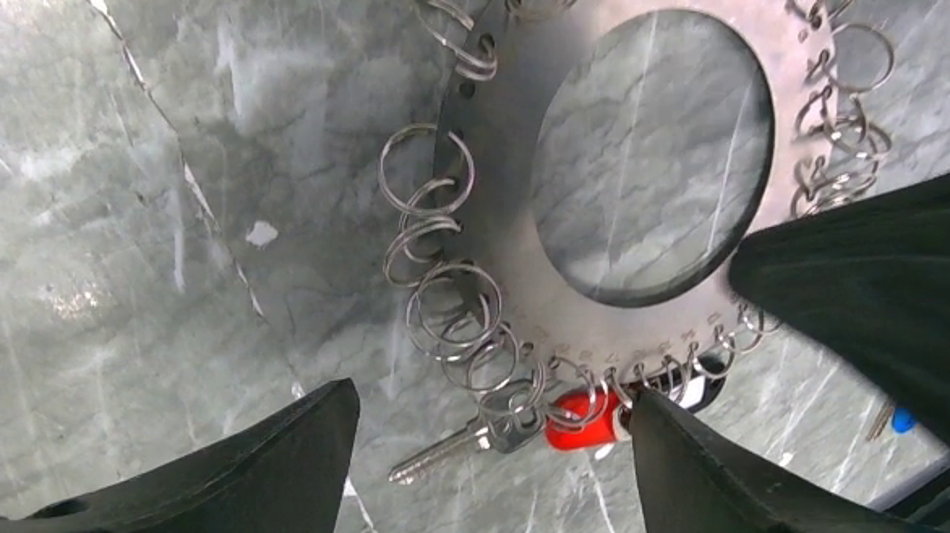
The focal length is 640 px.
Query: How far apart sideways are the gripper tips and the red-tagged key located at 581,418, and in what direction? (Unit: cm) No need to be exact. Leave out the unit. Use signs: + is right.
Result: 3
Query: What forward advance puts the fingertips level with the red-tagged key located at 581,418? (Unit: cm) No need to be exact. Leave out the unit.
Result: 3
